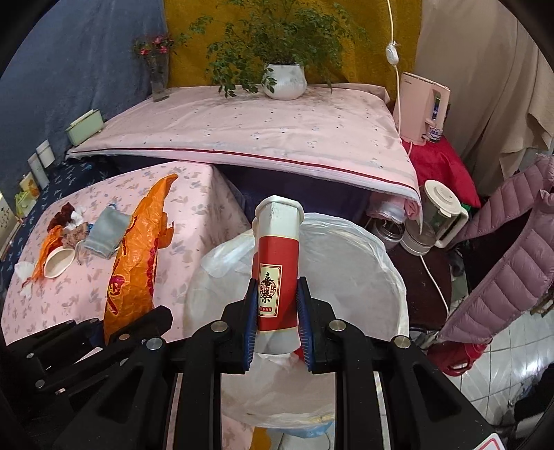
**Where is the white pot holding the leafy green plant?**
It is on the raised ledge with the pink cover.

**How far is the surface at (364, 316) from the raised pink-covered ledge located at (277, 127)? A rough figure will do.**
about 0.44 metres

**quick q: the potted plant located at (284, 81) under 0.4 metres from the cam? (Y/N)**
N

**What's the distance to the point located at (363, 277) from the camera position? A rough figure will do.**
about 0.28 metres

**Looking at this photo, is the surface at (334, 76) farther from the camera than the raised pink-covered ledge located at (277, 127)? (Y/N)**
Y

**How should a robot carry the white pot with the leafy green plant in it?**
Upright, gripping the pot gently

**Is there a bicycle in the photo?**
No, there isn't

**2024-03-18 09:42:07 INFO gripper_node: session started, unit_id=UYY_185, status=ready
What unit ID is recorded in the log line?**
UYY_185

